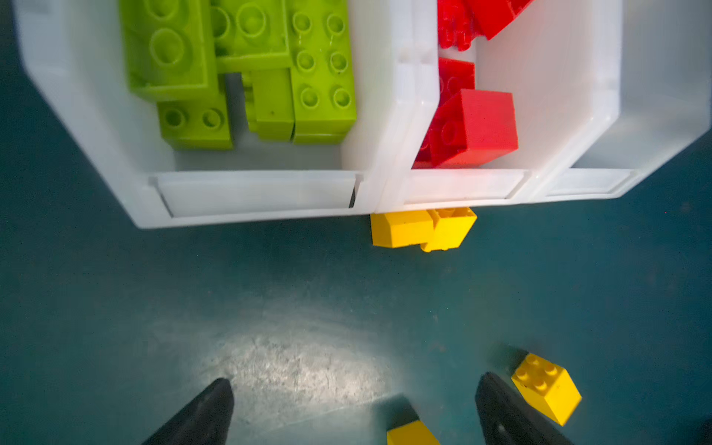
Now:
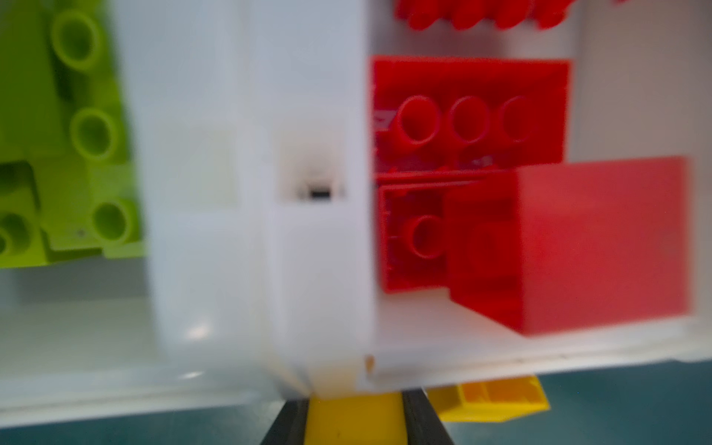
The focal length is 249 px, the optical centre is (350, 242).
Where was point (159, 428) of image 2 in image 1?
[262, 261]
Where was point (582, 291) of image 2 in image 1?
[481, 123]
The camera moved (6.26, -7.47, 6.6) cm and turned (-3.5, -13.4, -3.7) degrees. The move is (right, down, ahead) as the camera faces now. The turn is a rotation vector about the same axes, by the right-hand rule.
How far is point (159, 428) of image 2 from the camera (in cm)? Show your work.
Match in image 1: (262, 261)
Lens distortion: small, but non-square pixels can throw off triangulation
Depth ≈ 10.5 cm
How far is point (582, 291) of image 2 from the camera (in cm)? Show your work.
Match in image 1: (481, 123)
Lens distortion: small, but non-square pixels can throw off triangulation
Depth ≈ 5.1 cm
